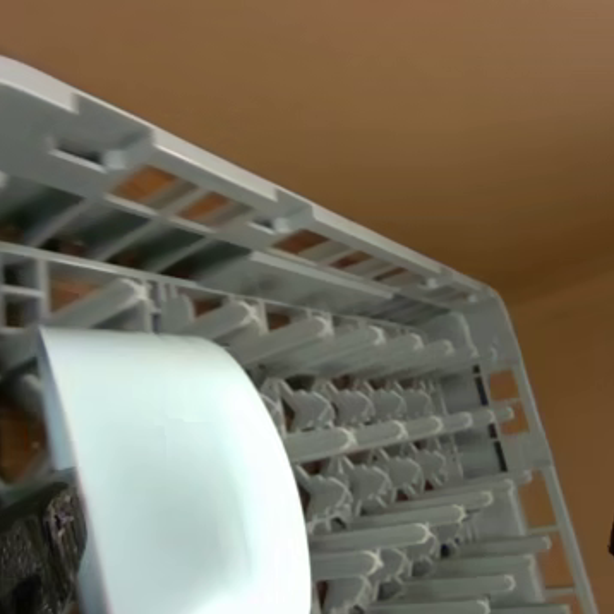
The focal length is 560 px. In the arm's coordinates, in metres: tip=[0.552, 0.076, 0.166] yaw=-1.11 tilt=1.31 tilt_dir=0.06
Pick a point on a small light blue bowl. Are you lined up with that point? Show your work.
Small light blue bowl: at (174, 472)
Where the gripper would land if it went straight down: (190, 544)
Error right in the image ≈ -0.005 m
Error up in the image ≈ 0.014 m
Image right, in the arm's axes = (cos(yaw), sin(yaw)) = (cos(-1.11), sin(-1.11)) = (0.445, -0.896)
Image up, in the arm's axes = (-sin(yaw), cos(yaw)) = (0.896, 0.445)
Move = error right × image right + error up × image up = -0.005 × (0.445, -0.896) + 0.014 × (0.896, 0.445) = (0.010, 0.011) m
New position = tip + move = (0.552, 0.076) + (0.010, 0.011) = (0.562, 0.087) m
Distance to move = √(0.010² + 0.011²) = 0.015 m
Lined up (within 0.02 m)? 0.015 < 0.02, so yes
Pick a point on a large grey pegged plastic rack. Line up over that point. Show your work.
Large grey pegged plastic rack: at (388, 345)
Where the gripper would land if it went straight down: (190, 544)
Error right in the image ≈ 0.223 m
Error up in the image ≈ 0.203 m
Image right, in the arm's axes = (cos(yaw), sin(yaw)) = (cos(-1.11), sin(-1.11)) = (0.445, -0.896)
Image up, in the arm's axes = (-sin(yaw), cos(yaw)) = (0.896, 0.445)
Move = error right × image right + error up × image up = 0.223 × (0.445, -0.896) + 0.203 × (0.896, 0.445) = (0.281, -0.109) m
New position = tip + move = (0.552, 0.076) + (0.281, -0.109) = (0.833, -0.033) m
Distance to move = √(0.281² + (-0.109)²) = 0.301 m
Lined up before the move (within 0.02 m)? 0.301 ≥ 0.02, so no
